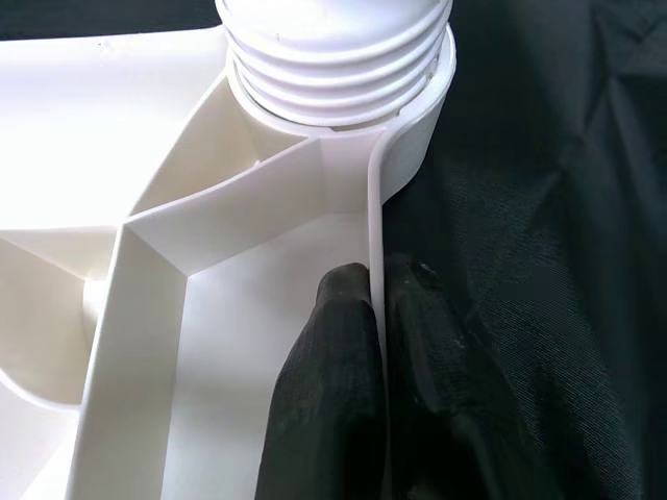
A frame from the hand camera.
| point <279, 127> z distance from camera (millimeters) | 112 |
| camera proximity point <419, 309> vs point <623, 44> | point <419, 309> |
| estimated 3D distance, point <623, 44> to point <231, 102> (millimeters) | 156 |
| point <298, 380> depth (from camera) (millimeters) | 62 |
